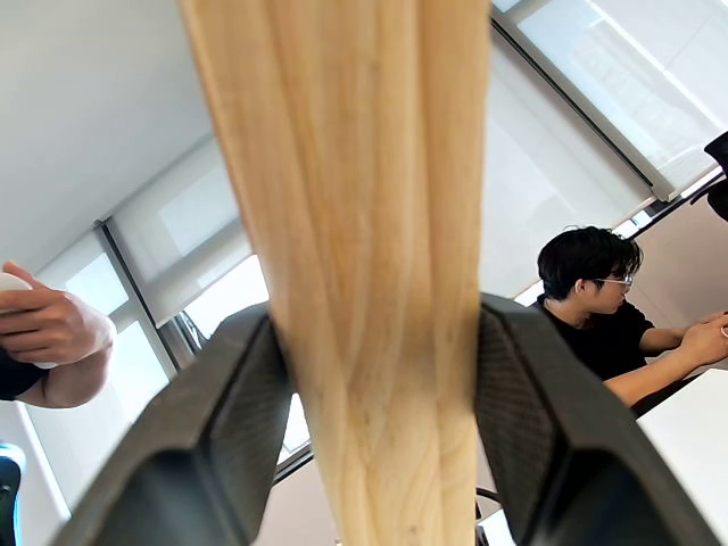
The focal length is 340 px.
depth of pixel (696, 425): 58.7 cm
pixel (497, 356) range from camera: 7.0 cm
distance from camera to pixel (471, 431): 8.6 cm
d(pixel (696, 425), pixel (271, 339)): 80.8 cm
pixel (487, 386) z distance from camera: 7.6 cm
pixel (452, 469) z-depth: 8.9 cm
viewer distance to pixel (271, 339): 7.4 cm
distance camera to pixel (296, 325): 7.3 cm
